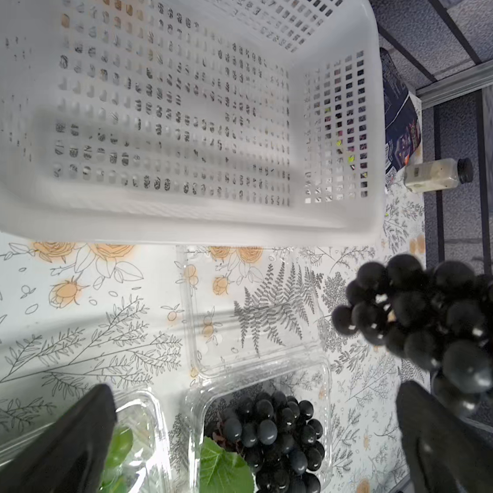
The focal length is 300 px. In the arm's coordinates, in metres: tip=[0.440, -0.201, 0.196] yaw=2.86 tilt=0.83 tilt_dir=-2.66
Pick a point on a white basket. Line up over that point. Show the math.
White basket: at (163, 99)
Going straight down, the gripper lands at: (113, 307)
Gap right in the picture ≈ 0.037 m
Gap up in the picture ≈ 0.168 m
Picture right, in the arm's axes = (cos(yaw), sin(yaw)) = (cos(2.86), sin(2.86)) = (-0.961, 0.278)
Picture up, in the arm's axes = (-sin(yaw), cos(yaw)) = (-0.278, -0.961)
Move = gap right × picture right + gap up × picture up = 0.037 × (-0.961, 0.278) + 0.168 × (-0.278, -0.961) = (-0.082, -0.151) m
Target = tip + move = (0.440, -0.201) + (-0.082, -0.151) = (0.358, -0.352) m
Length of the move = √((-0.082)² + (-0.151)²) = 0.172 m
Already lined up (within 0.02 m)? 0.172 ≥ 0.02, so no
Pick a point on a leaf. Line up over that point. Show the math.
Leaf: at (225, 471)
Going straight down, the gripper lands at: (113, 307)
Gap right in the picture ≈ 0.099 m
Gap up in the picture ≈ -0.150 m
Picture right, in the arm's axes = (cos(yaw), sin(yaw)) = (cos(2.86), sin(2.86)) = (-0.961, 0.278)
Picture up, in the arm's axes = (-sin(yaw), cos(yaw)) = (-0.278, -0.961)
Move = gap right × picture right + gap up × picture up = 0.099 × (-0.961, 0.278) + (-0.150) × (-0.278, -0.961) = (-0.053, 0.172) m
Target = tip + move = (0.440, -0.201) + (-0.053, 0.172) = (0.387, -0.029) m
Length of the move = √((-0.053)² + 0.172²) = 0.180 m
Already lined up (within 0.02 m)? 0.180 ≥ 0.02, so no
